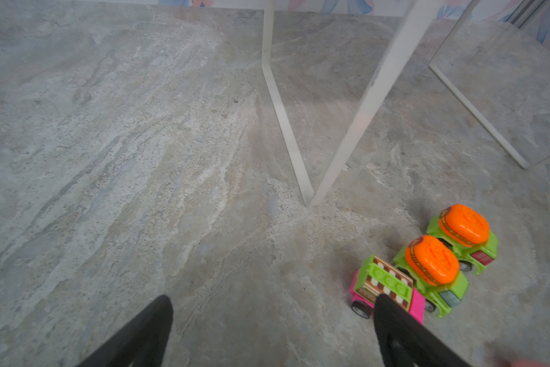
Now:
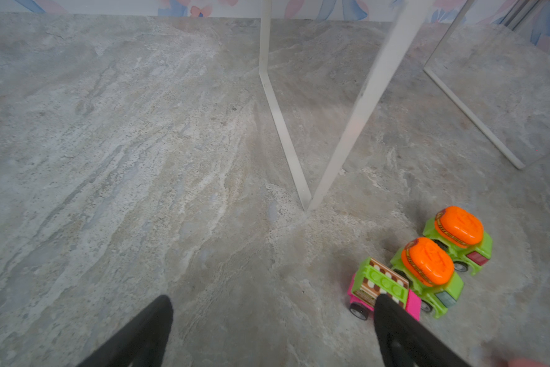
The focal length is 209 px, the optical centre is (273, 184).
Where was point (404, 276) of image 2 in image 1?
[408, 275]
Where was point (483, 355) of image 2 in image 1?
[486, 355]
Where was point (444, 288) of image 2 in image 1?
[449, 287]
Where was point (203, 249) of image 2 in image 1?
[202, 244]
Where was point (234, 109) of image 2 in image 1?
[236, 101]
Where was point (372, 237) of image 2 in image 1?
[375, 234]
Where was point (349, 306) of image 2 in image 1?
[351, 304]
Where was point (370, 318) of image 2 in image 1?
[371, 317]
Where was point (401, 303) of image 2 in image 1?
[404, 302]
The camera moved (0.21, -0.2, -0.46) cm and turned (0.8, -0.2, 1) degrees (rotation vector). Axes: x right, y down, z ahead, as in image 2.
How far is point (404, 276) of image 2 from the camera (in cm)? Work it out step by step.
Same point in image 1: (408, 275)
Lens distortion: small, but non-square pixels can throw off triangulation
Estimated depth ≈ 16.3 cm
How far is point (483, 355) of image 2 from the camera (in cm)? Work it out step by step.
Same point in image 1: (486, 355)
Lens distortion: small, but non-square pixels can throw off triangulation
Estimated depth ≈ 15.4 cm
